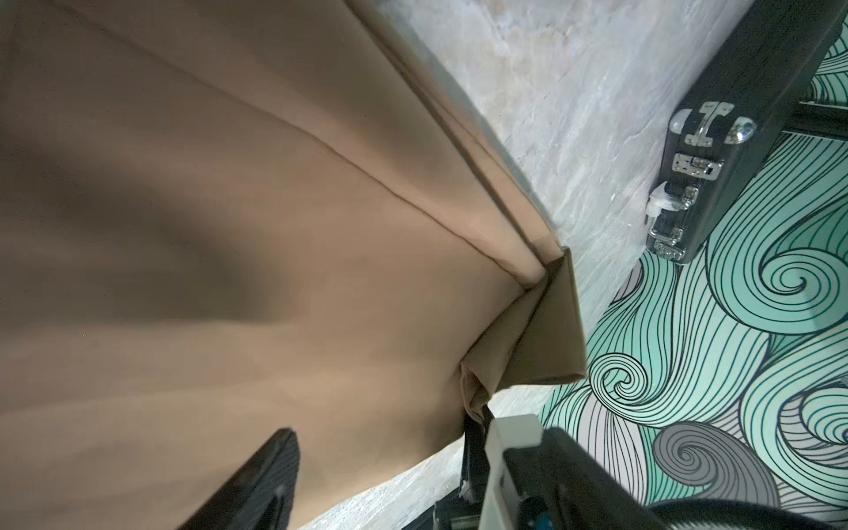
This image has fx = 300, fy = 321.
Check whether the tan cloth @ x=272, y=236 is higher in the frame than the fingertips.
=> Yes.
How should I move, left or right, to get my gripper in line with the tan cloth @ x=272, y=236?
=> Left.
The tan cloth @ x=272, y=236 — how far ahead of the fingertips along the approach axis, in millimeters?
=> Approx. 33 mm.
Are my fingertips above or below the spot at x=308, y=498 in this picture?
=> Above.
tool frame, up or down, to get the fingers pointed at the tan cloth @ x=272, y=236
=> Up.
